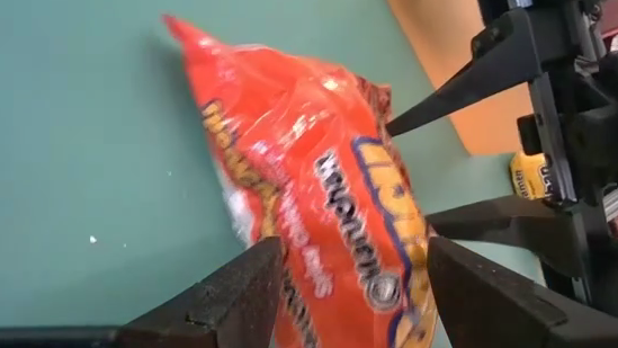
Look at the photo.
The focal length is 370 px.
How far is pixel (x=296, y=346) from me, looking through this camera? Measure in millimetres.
111 mm
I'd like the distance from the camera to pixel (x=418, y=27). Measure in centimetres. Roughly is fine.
25 cm
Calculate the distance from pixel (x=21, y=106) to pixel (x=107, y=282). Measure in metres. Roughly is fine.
0.05 m
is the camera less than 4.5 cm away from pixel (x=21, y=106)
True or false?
false
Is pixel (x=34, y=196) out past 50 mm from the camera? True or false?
true
